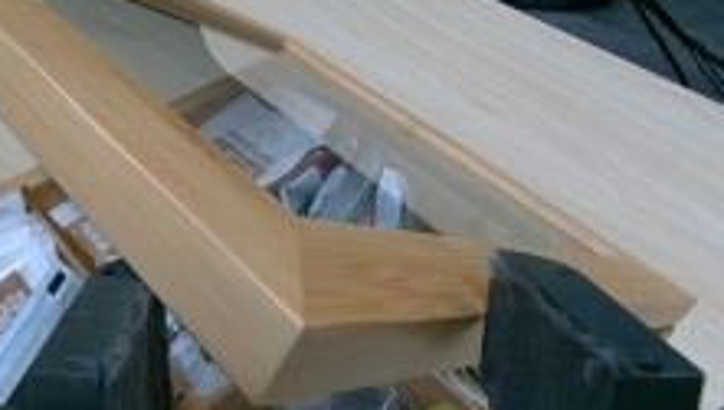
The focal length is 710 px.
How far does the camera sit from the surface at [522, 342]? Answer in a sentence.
Measured from the camera, the surface at [522, 342] is 0.087 m away.
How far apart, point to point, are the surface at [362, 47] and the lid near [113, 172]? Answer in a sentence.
distance from the surface at [362, 47] to the lid near [113, 172] is roughly 0.452 m
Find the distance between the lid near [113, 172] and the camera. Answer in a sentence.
Measured from the camera, the lid near [113, 172] is 0.088 m away.
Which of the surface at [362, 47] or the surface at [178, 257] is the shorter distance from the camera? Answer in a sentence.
In the depth comparison of the surface at [362, 47] and the surface at [178, 257], the closer one is the surface at [178, 257].
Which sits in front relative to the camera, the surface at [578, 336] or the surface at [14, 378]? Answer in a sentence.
From the camera's viewpoint, the closer of the surface at [578, 336] and the surface at [14, 378] is the surface at [578, 336].
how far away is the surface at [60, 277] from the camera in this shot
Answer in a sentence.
In camera coordinates, the surface at [60, 277] has a depth of 0.246 m.
